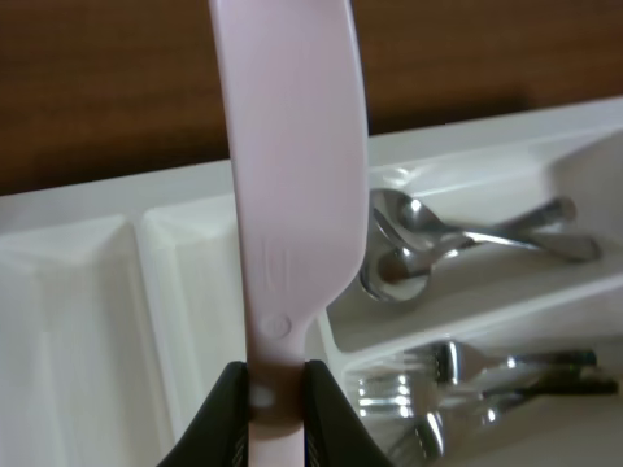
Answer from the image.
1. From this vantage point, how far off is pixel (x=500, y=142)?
0.279 m
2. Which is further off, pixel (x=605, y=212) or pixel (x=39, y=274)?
pixel (x=605, y=212)
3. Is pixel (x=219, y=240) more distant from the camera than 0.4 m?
no
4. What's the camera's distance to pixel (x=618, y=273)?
0.290 m
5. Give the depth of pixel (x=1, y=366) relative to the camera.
0.194 m
